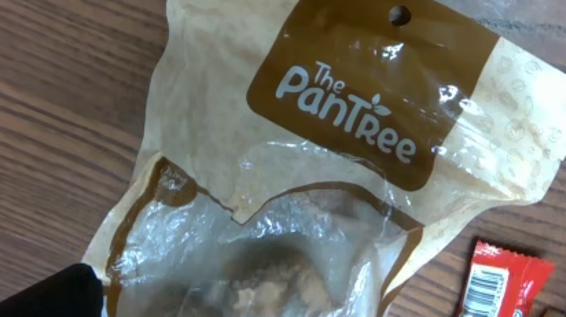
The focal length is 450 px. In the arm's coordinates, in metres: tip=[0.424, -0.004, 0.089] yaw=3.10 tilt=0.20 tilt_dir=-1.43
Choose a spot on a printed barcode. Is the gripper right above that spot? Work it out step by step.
Printed barcode: pixel (487, 282)
Where the gripper would land: (332, 179)
Offset right in the image ≈ 0.066 m
Offset up in the image ≈ -0.052 m
Image right, in the arm's axes = (cos(yaw), sin(yaw)) = (cos(3.10), sin(3.10)) = (-0.999, 0.042)
Image up, in the arm's axes = (-sin(yaw), cos(yaw)) = (-0.042, -0.999)
Move = offset right × image right + offset up × image up = 0.066 × (-0.999, 0.042) + (-0.052) × (-0.042, -0.999) = (-0.064, 0.055) m
Target = tip + move = (0.424, -0.004) + (-0.064, 0.055) = (0.360, 0.051) m
Length of the move = √((-0.064)² + 0.055²) = 0.084 m
Lined up (within 0.02 m)? 0.084 ≥ 0.02, so no
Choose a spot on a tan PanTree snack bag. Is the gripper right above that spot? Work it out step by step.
Tan PanTree snack bag: pixel (356, 120)
Where the gripper would land: (332, 179)
Offset right in the image ≈ 0.008 m
Offset up in the image ≈ 0.022 m
Image right, in the arm's axes = (cos(yaw), sin(yaw)) = (cos(3.10), sin(3.10)) = (-0.999, 0.042)
Image up, in the arm's axes = (-sin(yaw), cos(yaw)) = (-0.042, -0.999)
Move = offset right × image right + offset up × image up = 0.008 × (-0.999, 0.042) + 0.022 × (-0.042, -0.999) = (-0.009, -0.022) m
Target = tip + move = (0.424, -0.004) + (-0.009, -0.022) = (0.415, -0.026) m
Length of the move = √((-0.009)² + (-0.022)²) = 0.024 m
Lined up (within 0.02 m)? 0.024 ≥ 0.02, so no
